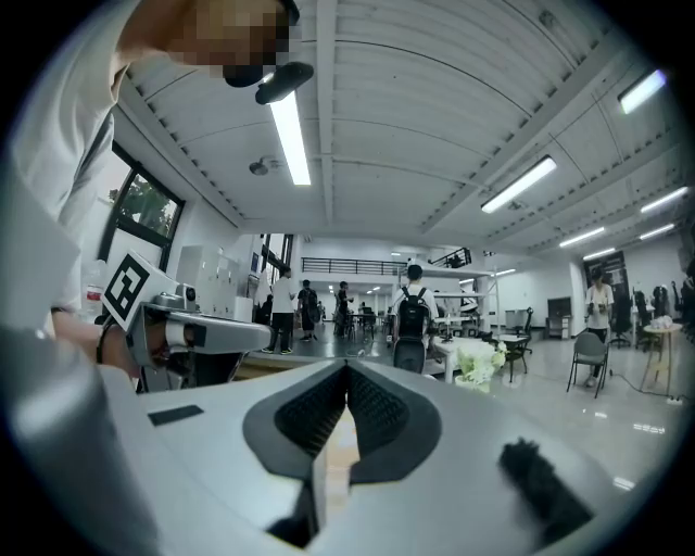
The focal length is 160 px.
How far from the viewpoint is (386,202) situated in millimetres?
2553

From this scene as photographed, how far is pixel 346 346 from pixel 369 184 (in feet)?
10.923

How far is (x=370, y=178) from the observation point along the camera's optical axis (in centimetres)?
202.9

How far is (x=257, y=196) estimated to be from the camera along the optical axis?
7.531ft

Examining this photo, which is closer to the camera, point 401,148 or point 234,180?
point 401,148

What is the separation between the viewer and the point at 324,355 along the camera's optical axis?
10.026ft

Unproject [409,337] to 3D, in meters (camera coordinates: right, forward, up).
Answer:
(0.600, 1.550, -0.599)

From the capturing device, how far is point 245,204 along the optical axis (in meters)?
2.484

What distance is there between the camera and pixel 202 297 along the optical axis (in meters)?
1.608

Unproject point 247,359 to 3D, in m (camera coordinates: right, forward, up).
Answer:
(-1.814, 2.406, -1.434)

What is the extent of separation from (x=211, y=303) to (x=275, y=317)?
1.298m

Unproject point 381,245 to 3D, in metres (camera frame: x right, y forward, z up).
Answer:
(0.873, 4.505, 0.909)

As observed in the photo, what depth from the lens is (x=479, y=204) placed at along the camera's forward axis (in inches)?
88.96

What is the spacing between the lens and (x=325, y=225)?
3.064 m

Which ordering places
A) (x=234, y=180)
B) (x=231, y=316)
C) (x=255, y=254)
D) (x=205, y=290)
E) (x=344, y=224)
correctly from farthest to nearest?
1. (x=255, y=254)
2. (x=344, y=224)
3. (x=231, y=316)
4. (x=234, y=180)
5. (x=205, y=290)

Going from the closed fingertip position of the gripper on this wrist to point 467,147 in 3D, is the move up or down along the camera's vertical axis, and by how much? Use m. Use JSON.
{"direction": "up", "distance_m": 1.542}

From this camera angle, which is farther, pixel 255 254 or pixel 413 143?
pixel 255 254

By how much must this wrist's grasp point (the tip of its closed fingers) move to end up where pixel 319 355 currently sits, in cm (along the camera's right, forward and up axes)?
(-60.3, 291.2, -147.8)

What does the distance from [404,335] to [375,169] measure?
2.020 m

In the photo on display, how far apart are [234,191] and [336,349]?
3.596m

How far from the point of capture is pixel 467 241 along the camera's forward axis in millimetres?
3332

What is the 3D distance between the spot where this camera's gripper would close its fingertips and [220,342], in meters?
0.110

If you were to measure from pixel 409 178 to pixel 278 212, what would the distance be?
2.340m

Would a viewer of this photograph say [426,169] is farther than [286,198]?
No

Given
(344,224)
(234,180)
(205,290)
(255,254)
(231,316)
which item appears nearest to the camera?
(205,290)

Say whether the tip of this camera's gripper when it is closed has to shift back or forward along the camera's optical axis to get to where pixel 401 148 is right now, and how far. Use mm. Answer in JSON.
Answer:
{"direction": "forward", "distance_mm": 1408}

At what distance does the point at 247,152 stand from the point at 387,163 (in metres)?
1.688
